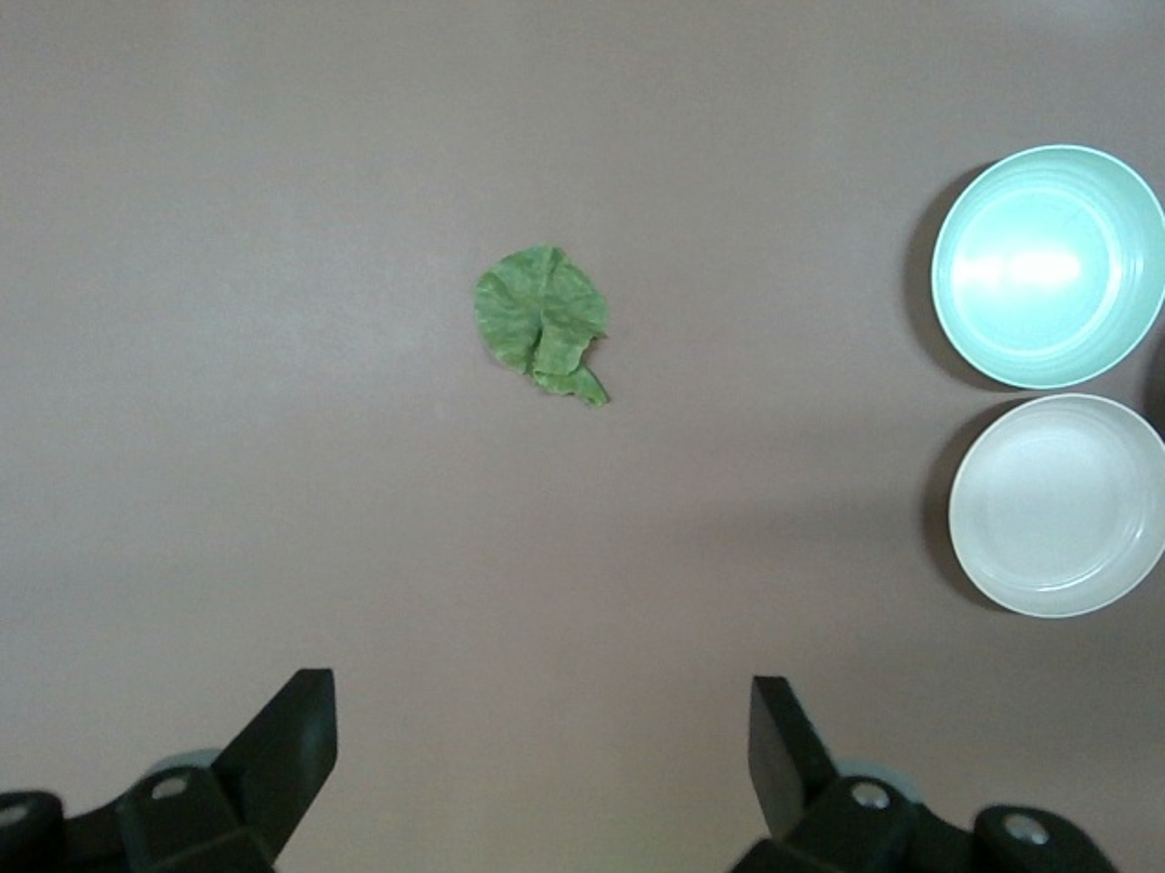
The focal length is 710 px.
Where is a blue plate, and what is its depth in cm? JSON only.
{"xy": [1049, 250], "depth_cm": 59.5}
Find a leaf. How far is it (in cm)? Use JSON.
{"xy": [539, 310], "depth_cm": 60.3}
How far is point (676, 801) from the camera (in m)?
0.665
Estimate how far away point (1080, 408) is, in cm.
60.2
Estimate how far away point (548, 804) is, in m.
0.666
